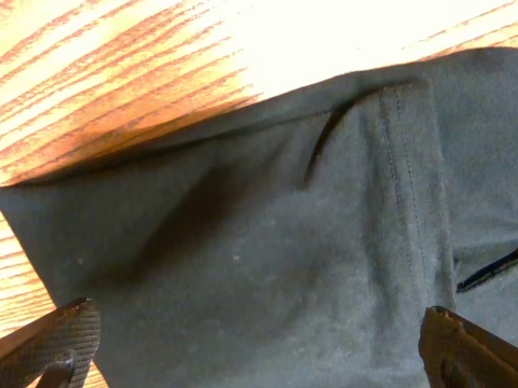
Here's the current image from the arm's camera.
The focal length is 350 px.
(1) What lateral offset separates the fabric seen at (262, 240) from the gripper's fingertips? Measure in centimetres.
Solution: Right by 0.1 cm.
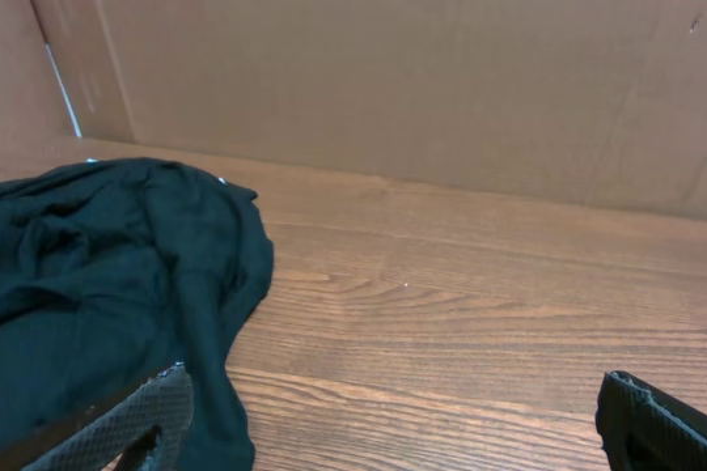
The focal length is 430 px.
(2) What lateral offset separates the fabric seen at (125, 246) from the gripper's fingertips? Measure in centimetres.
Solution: Left by 22.2 cm.
